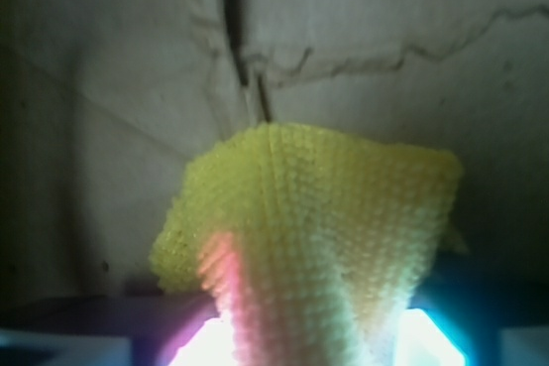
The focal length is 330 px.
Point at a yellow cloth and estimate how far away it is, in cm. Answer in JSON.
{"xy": [309, 227], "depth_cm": 5.8}
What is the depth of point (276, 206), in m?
0.06
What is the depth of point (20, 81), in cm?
6.1
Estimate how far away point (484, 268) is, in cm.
6.2
